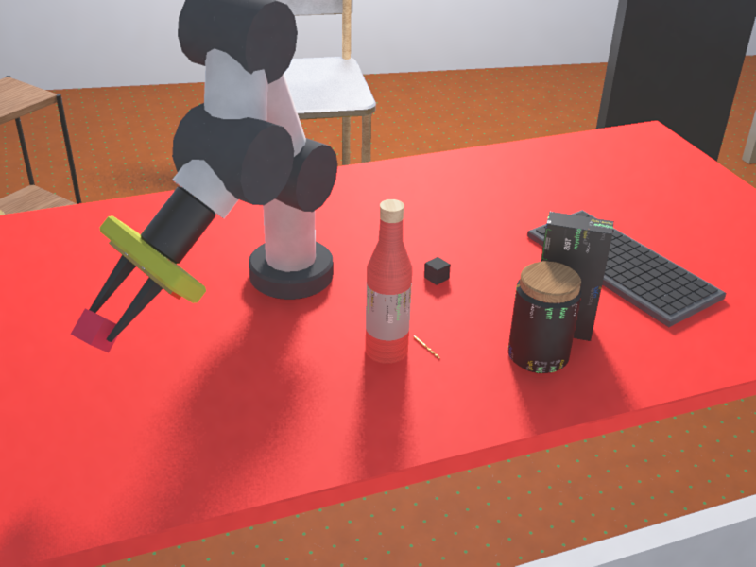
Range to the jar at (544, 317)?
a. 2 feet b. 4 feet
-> b
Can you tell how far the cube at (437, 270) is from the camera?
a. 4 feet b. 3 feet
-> a
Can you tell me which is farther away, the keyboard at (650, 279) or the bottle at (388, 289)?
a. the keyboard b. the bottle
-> a
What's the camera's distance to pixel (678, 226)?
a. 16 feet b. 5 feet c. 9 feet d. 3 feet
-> b
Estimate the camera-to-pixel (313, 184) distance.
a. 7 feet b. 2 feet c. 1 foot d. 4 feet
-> d
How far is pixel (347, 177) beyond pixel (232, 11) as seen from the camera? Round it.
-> 2 feet
